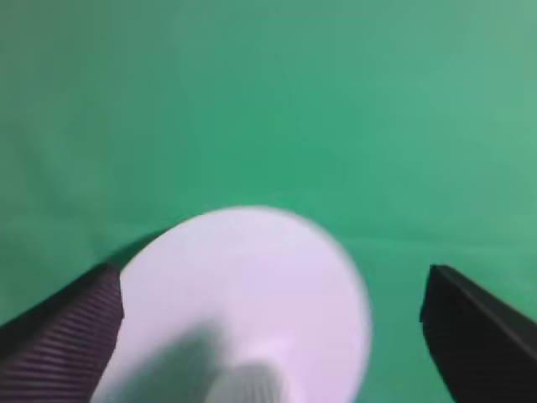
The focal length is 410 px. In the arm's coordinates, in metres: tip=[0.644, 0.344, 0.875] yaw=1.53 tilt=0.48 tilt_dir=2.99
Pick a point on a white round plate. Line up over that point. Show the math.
White round plate: pixel (256, 272)
Spot straight below the gripper: (266, 275)
Gap right in the picture: about -0.004 m
Gap up in the picture: about 0.001 m
Picture right, in the arm's axes = (cos(yaw), sin(yaw)) = (cos(1.53), sin(1.53)) = (0.041, 0.999)
Picture up, in the arm's axes = (-sin(yaw), cos(yaw)) = (-0.999, 0.041)
Move = gap right * picture right + gap up * picture up = -0.004 * (0.041, 0.999) + 0.001 * (-0.999, 0.041) = (-0.001, -0.004) m
Target = tip + move = (0.644, 0.344) + (-0.001, -0.004) = (0.643, 0.340) m
Length of the move = sqrt((-0.001)^2 + (-0.004)^2) = 0.004 m
Lined up before moving (within 0.02 m)? 0.004 < 0.02, so yes
